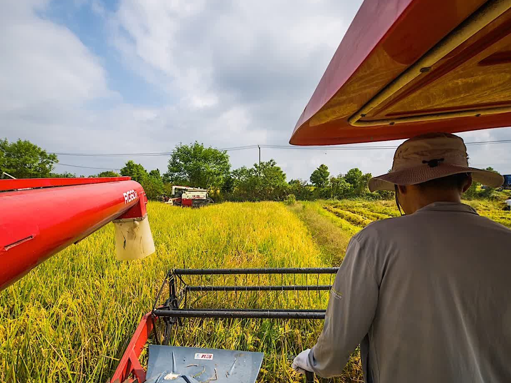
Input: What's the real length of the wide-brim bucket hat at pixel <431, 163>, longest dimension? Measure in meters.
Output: 0.341
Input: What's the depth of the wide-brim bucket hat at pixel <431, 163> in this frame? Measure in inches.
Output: 34.9
